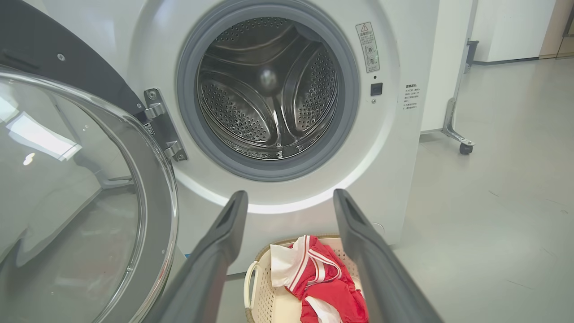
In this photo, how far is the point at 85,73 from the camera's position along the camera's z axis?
0.789 ft

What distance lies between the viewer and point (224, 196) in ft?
1.57

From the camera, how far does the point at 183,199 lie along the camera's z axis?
46.6cm

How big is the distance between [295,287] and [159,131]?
0.40m

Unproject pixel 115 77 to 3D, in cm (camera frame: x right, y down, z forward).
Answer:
(-23.3, -12.7, 28.8)

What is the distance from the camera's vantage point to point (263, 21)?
37.4 centimetres

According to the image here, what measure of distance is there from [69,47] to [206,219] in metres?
0.38

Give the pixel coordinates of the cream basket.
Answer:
[255,287]

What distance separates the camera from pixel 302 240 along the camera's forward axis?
519 millimetres

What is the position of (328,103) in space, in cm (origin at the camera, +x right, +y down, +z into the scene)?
(8.0, -13.4, 43.5)

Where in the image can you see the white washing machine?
[394,148]

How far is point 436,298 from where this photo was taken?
533 mm

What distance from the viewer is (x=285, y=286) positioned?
0.47 m

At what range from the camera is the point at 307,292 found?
0.44 metres
